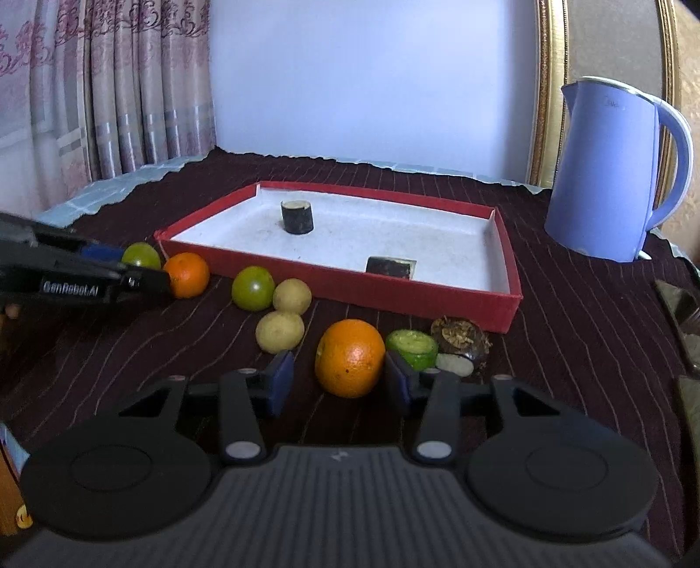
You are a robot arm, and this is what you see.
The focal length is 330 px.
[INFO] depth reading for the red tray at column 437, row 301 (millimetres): 213
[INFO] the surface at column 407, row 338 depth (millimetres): 171
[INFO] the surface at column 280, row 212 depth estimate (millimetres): 411
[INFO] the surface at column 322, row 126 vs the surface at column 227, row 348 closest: surface at column 227, row 348
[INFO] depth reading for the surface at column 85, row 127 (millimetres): 723
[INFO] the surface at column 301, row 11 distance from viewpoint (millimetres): 817
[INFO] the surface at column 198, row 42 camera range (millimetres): 1010
